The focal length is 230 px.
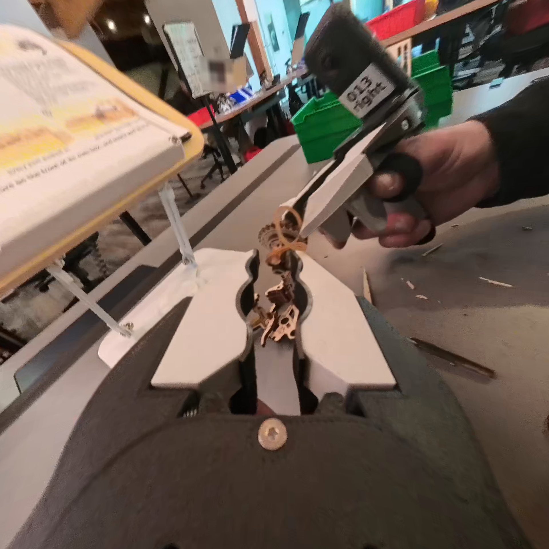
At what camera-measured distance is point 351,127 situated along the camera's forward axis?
0.480m

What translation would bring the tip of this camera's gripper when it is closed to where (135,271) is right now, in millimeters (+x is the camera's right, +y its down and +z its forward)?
(-290, 9, 328)

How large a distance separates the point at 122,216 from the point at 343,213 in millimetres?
2013

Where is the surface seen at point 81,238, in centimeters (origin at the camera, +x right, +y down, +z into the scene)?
(-16.6, -3.1, 19.8)

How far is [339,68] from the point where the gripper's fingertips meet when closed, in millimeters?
170

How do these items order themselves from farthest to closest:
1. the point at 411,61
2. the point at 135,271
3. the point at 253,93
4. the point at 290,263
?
the point at 253,93, the point at 411,61, the point at 135,271, the point at 290,263

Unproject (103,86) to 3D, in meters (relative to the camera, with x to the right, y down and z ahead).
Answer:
(-0.207, -0.228, 0.280)

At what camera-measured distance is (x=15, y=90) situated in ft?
0.756

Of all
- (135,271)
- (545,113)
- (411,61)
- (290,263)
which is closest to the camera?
(290,263)

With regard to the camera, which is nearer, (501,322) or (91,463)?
(91,463)

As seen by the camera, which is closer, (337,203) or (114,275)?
(337,203)

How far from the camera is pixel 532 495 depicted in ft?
0.380

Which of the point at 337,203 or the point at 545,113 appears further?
the point at 545,113

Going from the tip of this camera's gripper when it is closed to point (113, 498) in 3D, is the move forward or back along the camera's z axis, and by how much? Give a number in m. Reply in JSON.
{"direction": "back", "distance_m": 0.111}

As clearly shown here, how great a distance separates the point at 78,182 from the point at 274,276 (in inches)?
8.70

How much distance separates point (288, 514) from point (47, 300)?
3.245 metres

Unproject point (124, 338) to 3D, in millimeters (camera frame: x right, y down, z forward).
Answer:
(-209, 89, 322)

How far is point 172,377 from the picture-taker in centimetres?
6.4

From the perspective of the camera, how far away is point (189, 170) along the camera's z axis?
4.576 m

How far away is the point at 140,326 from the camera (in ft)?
1.058

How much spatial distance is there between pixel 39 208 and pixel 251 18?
5.015m

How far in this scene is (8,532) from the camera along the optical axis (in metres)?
0.192

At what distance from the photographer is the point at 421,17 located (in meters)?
1.290

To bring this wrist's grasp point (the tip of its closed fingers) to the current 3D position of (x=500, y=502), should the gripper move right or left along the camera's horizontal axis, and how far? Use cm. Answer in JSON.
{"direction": "right", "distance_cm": 4.2}

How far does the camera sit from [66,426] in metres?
0.251

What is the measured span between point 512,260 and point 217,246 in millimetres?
392
